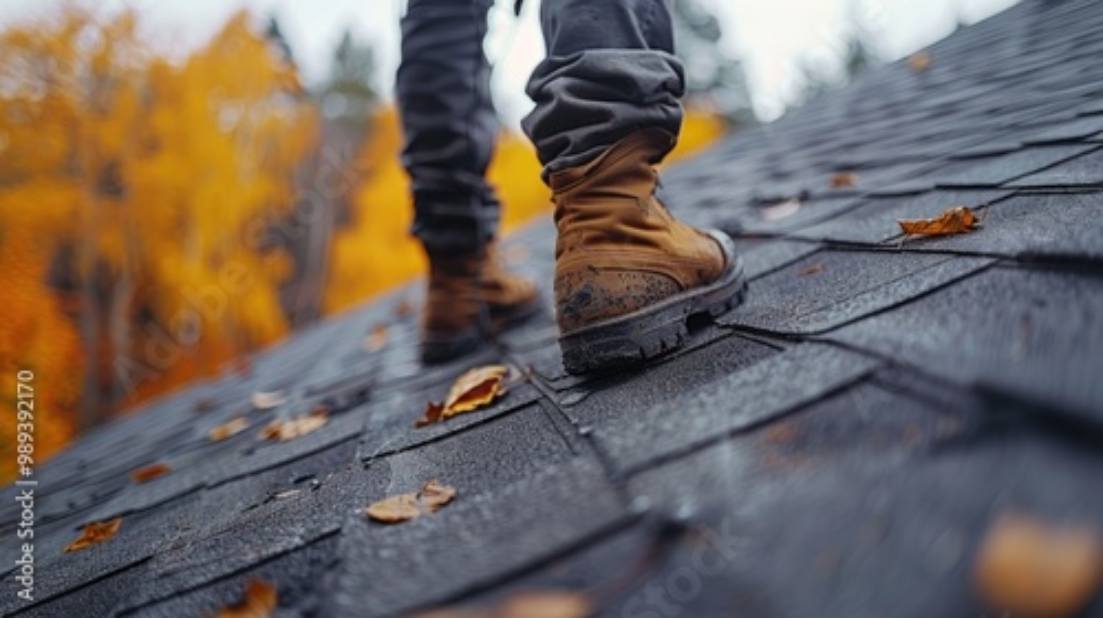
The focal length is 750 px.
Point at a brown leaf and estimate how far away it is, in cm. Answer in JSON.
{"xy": [411, 504], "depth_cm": 52.8}
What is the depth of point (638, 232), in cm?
69.8
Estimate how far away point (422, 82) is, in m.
0.952
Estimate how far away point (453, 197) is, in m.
1.001
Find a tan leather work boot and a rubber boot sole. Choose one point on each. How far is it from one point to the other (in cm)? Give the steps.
Tan leather work boot: pixel (632, 261), depth ≈ 68.9 cm
Rubber boot sole: pixel (654, 323), depth ≈ 66.6 cm
Gap across the image ≈ 5.9 cm
Depth gap = 68.9 - 66.6 = 2.3 cm
Total distance = sqrt(gap across the image^2 + depth gap^2) = sqrt(5.9^2 + 2.3^2) = 6.3 cm
